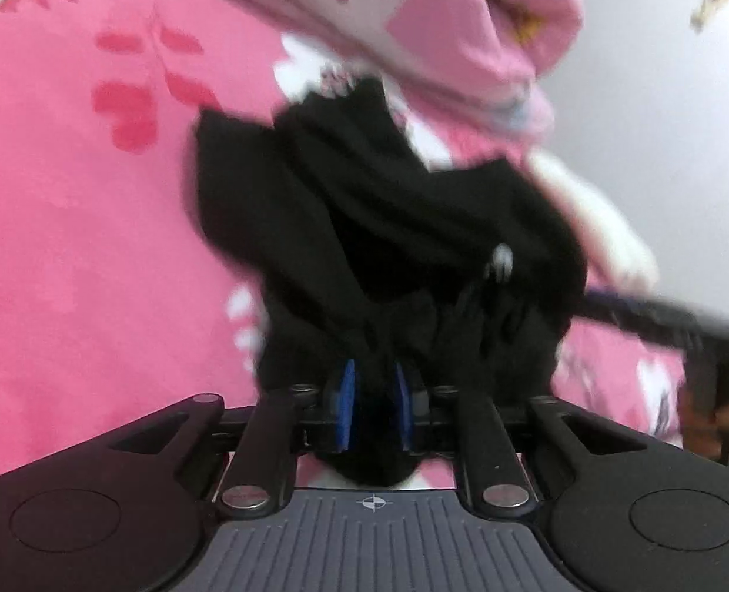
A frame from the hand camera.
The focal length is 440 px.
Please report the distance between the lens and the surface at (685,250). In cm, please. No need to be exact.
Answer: roughly 119 cm
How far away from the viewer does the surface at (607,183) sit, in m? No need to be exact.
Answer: roughly 1.40 m
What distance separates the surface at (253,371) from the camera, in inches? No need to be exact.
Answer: roughly 7 in
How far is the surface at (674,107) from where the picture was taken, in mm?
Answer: roughly 1173 mm
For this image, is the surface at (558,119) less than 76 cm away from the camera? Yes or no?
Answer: no
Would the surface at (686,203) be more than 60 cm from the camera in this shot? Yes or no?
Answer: yes
